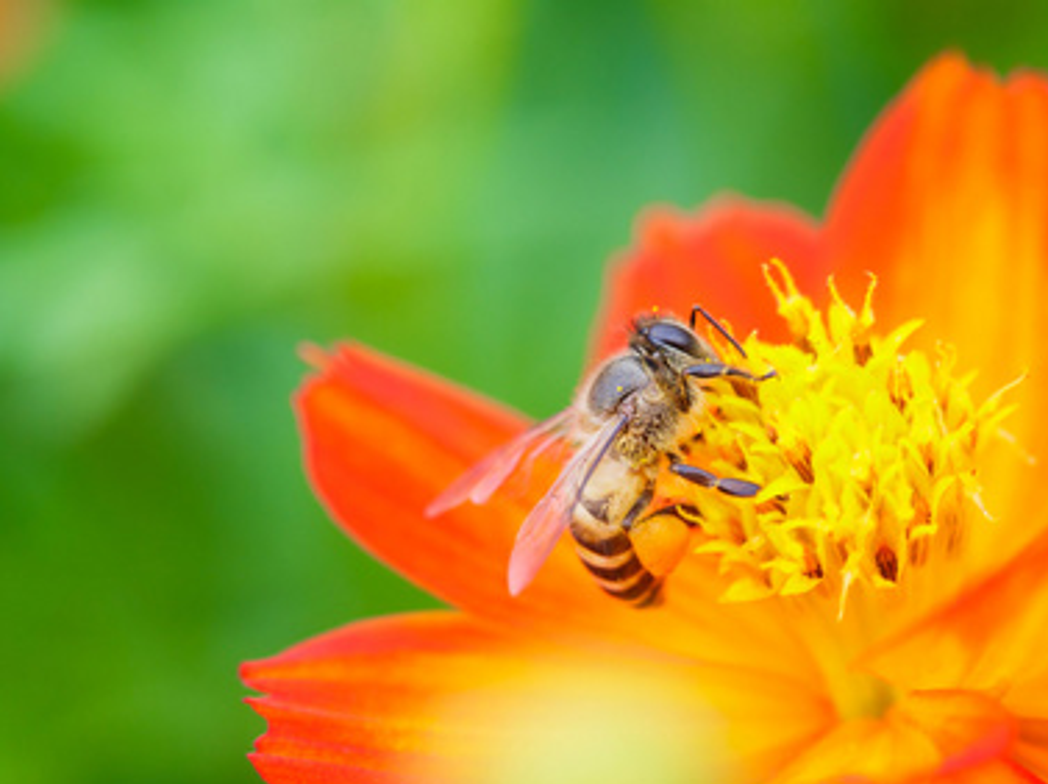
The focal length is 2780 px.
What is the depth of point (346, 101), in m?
0.132
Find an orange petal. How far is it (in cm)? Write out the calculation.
Location: (471, 549)
Edge pixels: (298, 404), (799, 676)
Size in the image = sqrt((799 - 298)**2 + (676 - 404)**2) = 570 px
Actual size ~ 2.1 cm
Distance = focal length * actual size / size in the image = 2780 * 2.1 / 570 = 10.2 cm
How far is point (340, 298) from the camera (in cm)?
13.2
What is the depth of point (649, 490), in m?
0.102
